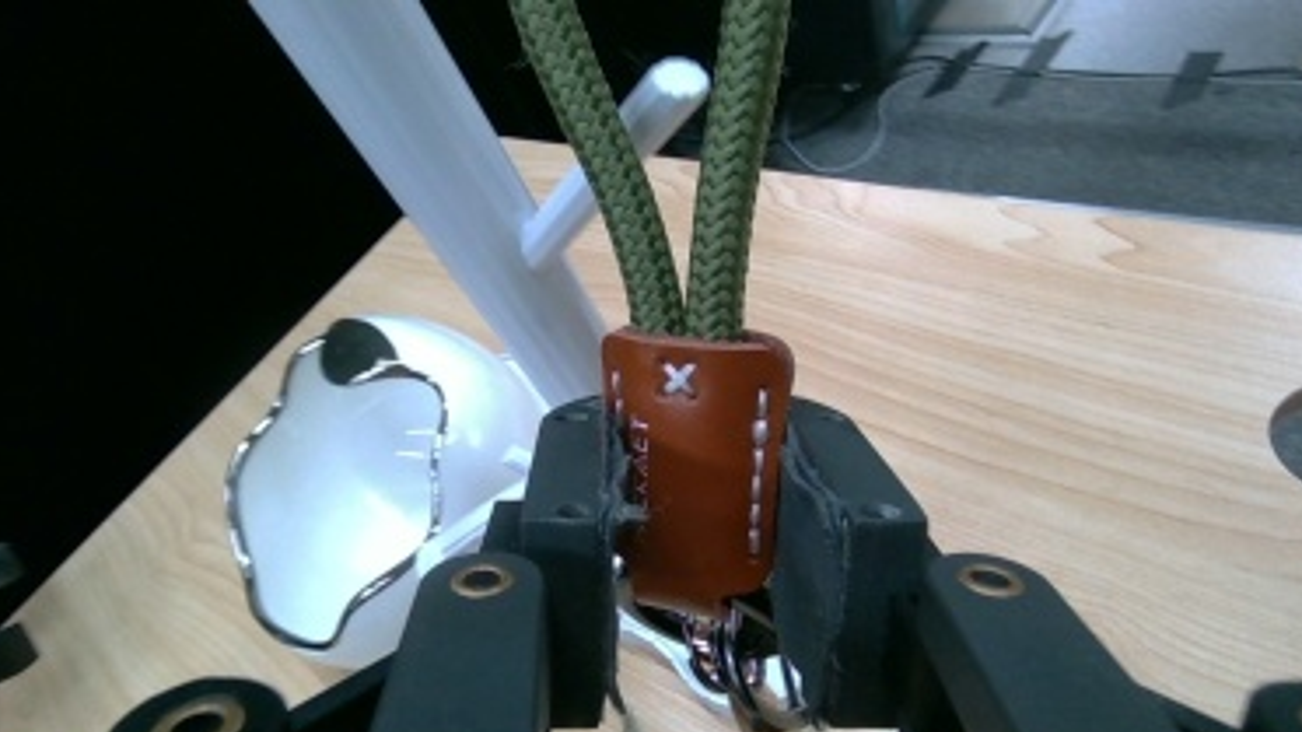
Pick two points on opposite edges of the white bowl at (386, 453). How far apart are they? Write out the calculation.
True size ≈ 12.6 cm
Edges: (280, 635), (459, 338)
Size in the image = √((459 − 280)² + (635 − 338)²) = 347 px
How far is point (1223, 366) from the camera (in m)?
0.269
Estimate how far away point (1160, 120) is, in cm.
123.5
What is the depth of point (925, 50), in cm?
158.8
